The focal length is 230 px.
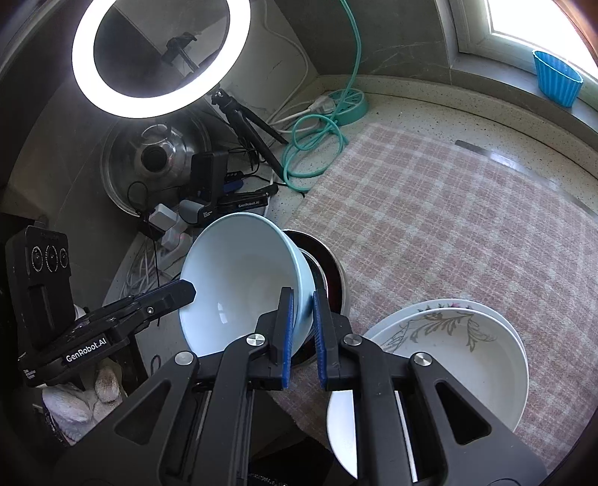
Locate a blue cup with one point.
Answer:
(557, 79)

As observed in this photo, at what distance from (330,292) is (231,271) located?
8.4 centimetres

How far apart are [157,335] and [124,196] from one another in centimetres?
34.7

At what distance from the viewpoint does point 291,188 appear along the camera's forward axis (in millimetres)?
417

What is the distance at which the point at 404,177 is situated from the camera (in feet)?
0.936

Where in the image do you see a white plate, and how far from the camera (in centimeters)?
[340,426], 14.8 centimeters

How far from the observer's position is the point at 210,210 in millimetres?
344

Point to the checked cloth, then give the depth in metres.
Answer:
[449, 224], 0.231 metres

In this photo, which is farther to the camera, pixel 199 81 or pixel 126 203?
pixel 126 203

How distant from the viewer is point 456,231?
0.731 ft

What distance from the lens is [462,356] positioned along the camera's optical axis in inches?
5.80

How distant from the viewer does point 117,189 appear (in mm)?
444

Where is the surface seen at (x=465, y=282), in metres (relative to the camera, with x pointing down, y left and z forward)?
(0.047, -0.175, 0.196)

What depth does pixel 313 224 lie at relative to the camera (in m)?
0.323

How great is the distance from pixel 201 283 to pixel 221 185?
0.223 meters

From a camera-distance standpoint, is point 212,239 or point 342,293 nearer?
point 212,239

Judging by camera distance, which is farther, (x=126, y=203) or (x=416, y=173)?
(x=126, y=203)

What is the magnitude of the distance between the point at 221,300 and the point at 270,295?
0.137 ft

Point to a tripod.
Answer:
(247,120)

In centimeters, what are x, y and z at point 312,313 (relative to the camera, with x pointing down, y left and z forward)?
(4.1, -0.7, 12.1)

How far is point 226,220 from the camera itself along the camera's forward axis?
155 millimetres
